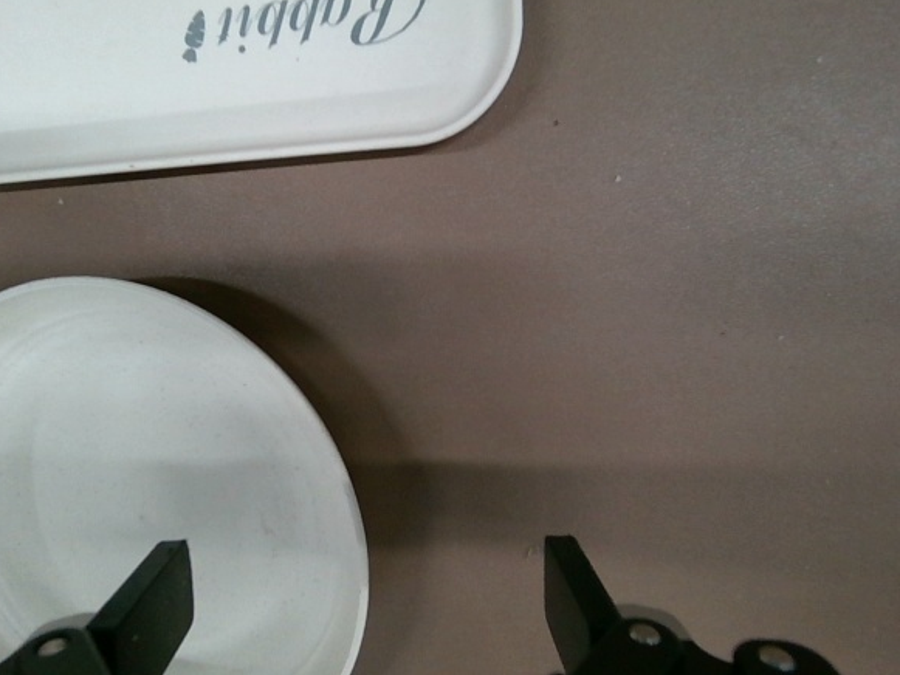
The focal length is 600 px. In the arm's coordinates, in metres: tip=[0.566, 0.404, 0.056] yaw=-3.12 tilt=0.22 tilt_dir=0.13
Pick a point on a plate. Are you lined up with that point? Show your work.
Plate: at (96, 420)
Spot straight below the gripper: (409, 474)
Gap right in the image ≈ -0.125 m
Gap up in the image ≈ 0.016 m
Image right, in the arm's axes = (cos(yaw), sin(yaw)) = (cos(-3.12), sin(-3.12)) = (-1.000, -0.022)
Image up, in the arm's axes = (-sin(yaw), cos(yaw)) = (0.022, -1.000)
Move = gap right · image right + gap up · image up = -0.125 · (-1.000, -0.022) + 0.016 · (0.022, -1.000) = (0.125, -0.013) m
Target = tip + move = (0.566, 0.404) + (0.125, -0.013) = (0.691, 0.391) m
Length of the move = √(0.125² + (-0.013)²) = 0.126 m
Lined up (within 0.02 m)? 0.126 ≥ 0.02, so no
